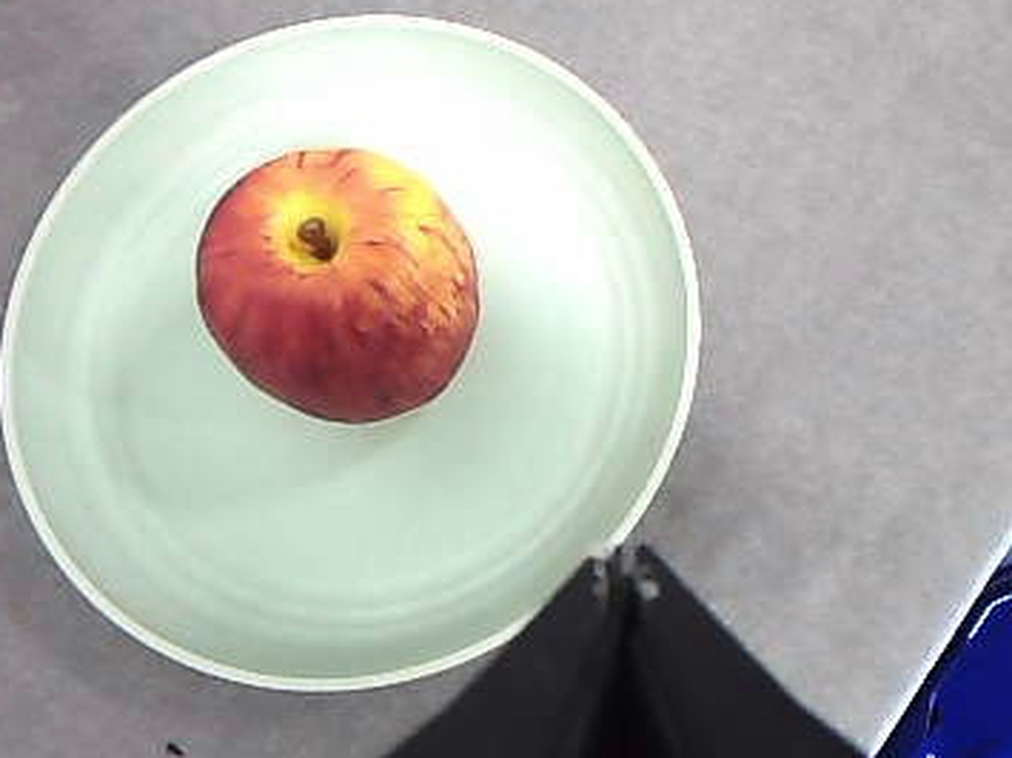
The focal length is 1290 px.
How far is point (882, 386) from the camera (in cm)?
37.6
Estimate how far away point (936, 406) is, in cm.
37.2
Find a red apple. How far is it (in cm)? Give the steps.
Location: (337, 292)
Opposite edges: (198, 284), (477, 284)
Span in pixels = 477 - 198 = 279 px
True span ≈ 6.8 cm
Distance from the camera = focal length × true span / span in pixels = 1290 × 6.8 / 279 = 31.4 cm
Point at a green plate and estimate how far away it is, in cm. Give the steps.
Location: (280, 548)
Opposite edges: (75, 579), (618, 118)
Span in pixels = √((618 - 75)² + (579 - 118)²) = 712 px
True span ≈ 20.2 cm
Distance from the camera = focal length × true span / span in pixels = 1290 × 20.2 / 712 = 36.6 cm
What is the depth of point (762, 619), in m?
0.359
